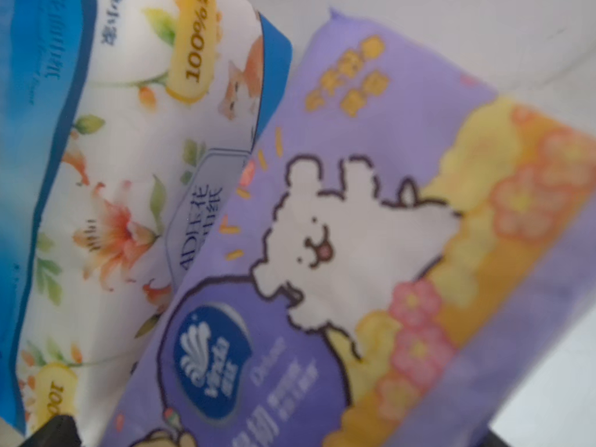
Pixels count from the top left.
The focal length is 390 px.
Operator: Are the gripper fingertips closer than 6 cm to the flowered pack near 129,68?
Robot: no
